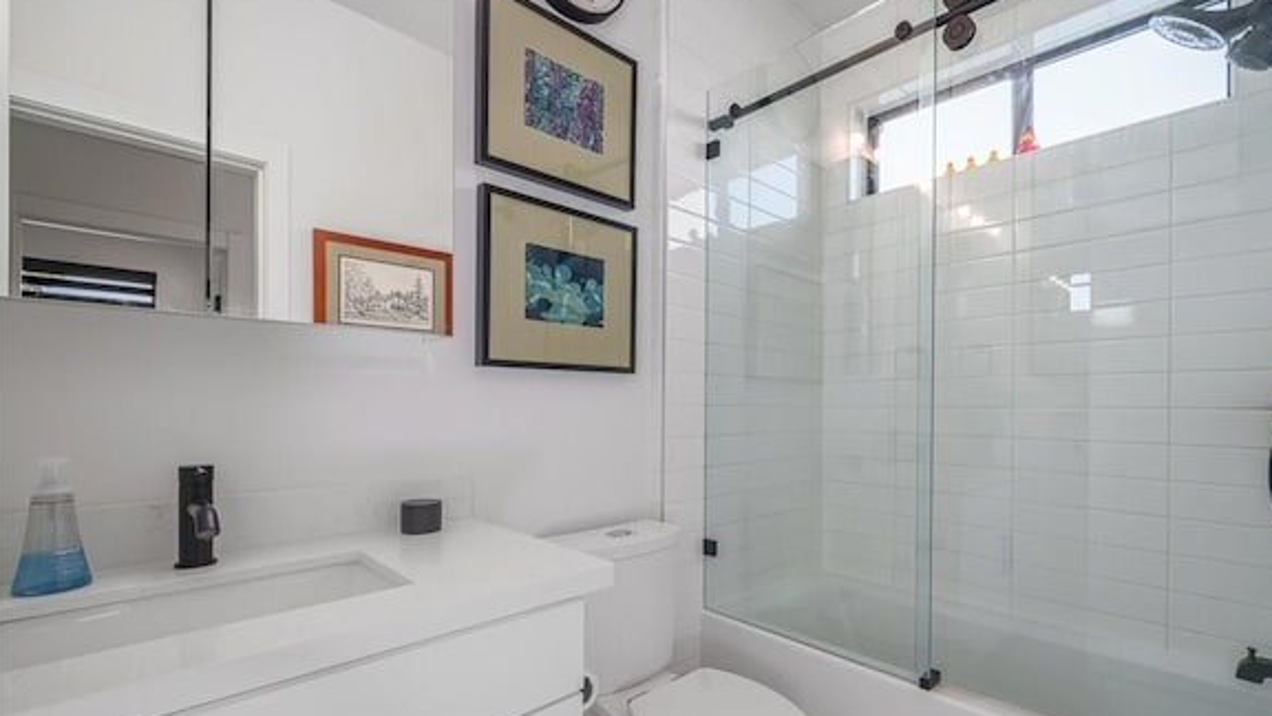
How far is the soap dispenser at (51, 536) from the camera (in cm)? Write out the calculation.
Edges: (43, 462), (68, 592)
Physical span ≈ 18.0 cm
Span in pixels = √((68 − 43)² + (592 − 462)²) = 132 px
Focal length ≈ 600 px
Distance from the camera = focal length × physical span ÷ span in pixels = 600 × 18.0 ÷ 132 = 81.8 cm
